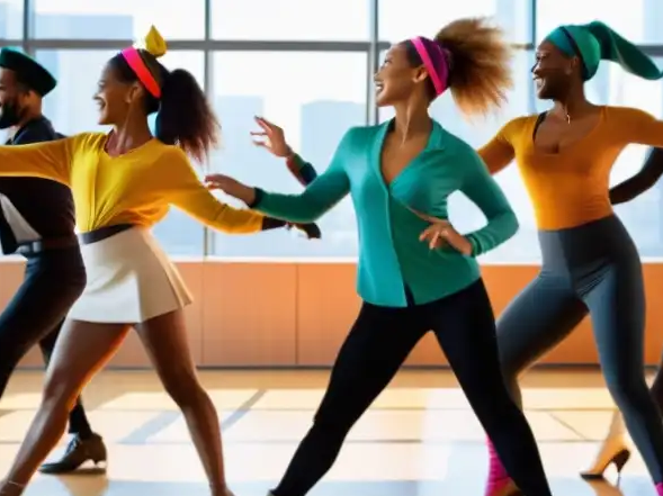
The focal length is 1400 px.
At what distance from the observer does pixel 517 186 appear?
33.1 feet

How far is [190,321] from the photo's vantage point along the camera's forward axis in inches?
361

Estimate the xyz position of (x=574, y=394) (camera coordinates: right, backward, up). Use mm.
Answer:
(1392, -7993, -838)

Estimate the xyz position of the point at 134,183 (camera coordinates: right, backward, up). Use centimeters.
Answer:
(-56, -403, 18)

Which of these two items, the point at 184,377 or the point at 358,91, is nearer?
the point at 184,377

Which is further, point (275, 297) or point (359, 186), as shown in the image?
point (275, 297)

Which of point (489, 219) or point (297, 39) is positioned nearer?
point (489, 219)

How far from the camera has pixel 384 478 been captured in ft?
17.9

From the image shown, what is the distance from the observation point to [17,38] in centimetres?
990

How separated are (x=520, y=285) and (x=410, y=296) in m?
5.49

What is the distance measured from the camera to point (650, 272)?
9.16 m

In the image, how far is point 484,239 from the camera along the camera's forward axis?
3648 millimetres

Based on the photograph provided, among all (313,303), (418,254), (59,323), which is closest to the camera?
(418,254)

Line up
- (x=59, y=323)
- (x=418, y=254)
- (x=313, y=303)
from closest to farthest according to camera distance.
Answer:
(x=418, y=254) → (x=59, y=323) → (x=313, y=303)

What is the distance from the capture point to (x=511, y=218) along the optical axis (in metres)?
3.77

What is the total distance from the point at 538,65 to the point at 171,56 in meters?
6.01

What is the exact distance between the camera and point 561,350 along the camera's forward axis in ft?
30.1

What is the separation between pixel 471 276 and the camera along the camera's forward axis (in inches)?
148

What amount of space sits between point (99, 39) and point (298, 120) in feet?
4.94

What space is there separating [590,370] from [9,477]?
5.63m

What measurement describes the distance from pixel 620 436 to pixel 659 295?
3.94 m

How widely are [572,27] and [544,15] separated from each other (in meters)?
5.72

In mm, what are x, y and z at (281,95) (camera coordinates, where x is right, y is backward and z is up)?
(-351, -9912, 1086)
